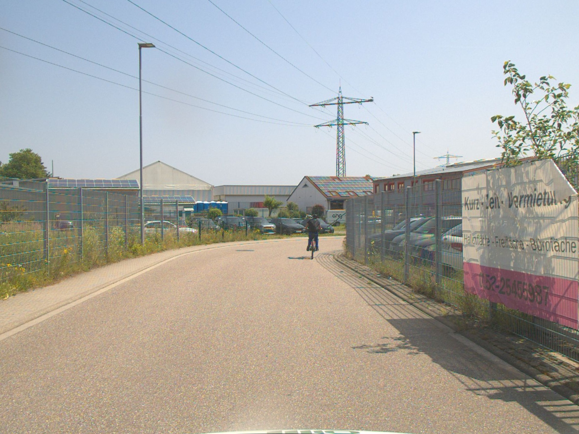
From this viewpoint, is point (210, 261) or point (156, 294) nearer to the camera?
point (156, 294)

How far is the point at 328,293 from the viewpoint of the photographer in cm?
1157

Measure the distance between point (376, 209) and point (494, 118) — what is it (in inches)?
375

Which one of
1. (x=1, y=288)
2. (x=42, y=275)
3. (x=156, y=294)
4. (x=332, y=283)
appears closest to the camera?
(x=1, y=288)

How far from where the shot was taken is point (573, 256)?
20.0 feet

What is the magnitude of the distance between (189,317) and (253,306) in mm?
1454

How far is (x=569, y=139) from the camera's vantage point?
7427 millimetres

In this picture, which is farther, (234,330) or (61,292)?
(61,292)

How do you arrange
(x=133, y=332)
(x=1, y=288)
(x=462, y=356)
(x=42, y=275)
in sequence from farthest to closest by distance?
(x=42, y=275), (x=1, y=288), (x=133, y=332), (x=462, y=356)

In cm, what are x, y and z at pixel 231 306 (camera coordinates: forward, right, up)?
(973, -96, -143)

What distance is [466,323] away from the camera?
807 centimetres

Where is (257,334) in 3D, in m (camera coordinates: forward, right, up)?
(7.42, -0.40, -1.43)

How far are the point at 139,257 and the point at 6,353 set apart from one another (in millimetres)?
13924

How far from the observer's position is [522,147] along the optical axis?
7424 millimetres

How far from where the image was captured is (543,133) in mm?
7579

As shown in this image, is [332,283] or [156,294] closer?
[156,294]

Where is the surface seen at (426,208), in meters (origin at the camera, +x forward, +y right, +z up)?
(11.62, 2.71, 0.16)

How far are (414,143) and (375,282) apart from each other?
34.3 meters

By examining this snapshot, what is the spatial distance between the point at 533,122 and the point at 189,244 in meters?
22.0

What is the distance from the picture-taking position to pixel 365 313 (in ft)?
30.1

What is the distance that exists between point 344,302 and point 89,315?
4.31 meters

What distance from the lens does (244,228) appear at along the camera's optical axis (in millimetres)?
35183

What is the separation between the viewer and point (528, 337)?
23.7 feet
